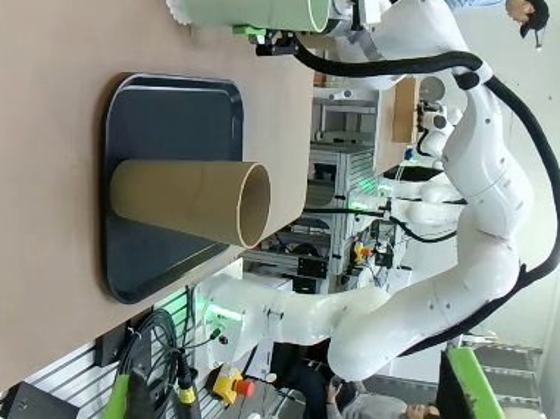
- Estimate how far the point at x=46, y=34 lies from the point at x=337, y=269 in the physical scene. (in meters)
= 2.209
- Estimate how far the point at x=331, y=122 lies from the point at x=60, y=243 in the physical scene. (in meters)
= 3.459
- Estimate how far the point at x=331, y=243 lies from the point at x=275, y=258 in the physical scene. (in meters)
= 0.329
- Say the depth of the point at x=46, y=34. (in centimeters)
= 43.0
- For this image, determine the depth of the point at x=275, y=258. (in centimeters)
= 266.9
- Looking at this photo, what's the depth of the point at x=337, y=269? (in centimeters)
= 253.8
